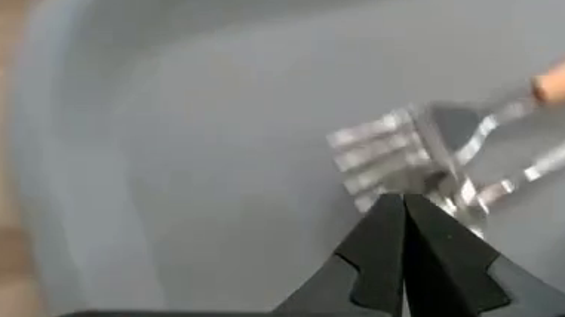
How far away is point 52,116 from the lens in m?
0.122

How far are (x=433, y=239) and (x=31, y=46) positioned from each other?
0.338ft

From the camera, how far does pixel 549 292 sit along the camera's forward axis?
5.9 centimetres

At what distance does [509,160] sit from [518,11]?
0.066 m

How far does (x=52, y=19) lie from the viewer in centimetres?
12.6

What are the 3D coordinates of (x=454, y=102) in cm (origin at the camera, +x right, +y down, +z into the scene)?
(6.3, -2.0, 16.8)

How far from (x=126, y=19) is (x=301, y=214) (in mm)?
75

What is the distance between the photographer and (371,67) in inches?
6.45

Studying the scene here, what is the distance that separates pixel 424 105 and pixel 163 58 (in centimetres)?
8.6

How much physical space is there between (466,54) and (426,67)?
0.020 metres

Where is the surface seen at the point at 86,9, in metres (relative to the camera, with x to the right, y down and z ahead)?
(-0.050, -0.039, 0.133)

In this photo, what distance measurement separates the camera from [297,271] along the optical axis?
143 millimetres

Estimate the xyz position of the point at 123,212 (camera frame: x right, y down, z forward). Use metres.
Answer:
(-0.039, 0.014, 0.131)

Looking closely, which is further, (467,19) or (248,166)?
(467,19)

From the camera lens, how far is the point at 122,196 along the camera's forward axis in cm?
13.2

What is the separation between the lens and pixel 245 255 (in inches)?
5.54

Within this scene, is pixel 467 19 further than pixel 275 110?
Yes

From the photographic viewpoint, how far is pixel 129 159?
13.8 centimetres

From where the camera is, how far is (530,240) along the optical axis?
6.48 inches

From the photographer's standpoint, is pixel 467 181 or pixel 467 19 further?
pixel 467 19

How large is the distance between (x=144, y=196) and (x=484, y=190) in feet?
0.364

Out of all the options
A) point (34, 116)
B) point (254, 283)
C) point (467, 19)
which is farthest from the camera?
point (467, 19)

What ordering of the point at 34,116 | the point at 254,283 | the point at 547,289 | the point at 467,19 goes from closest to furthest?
the point at 547,289
the point at 34,116
the point at 254,283
the point at 467,19
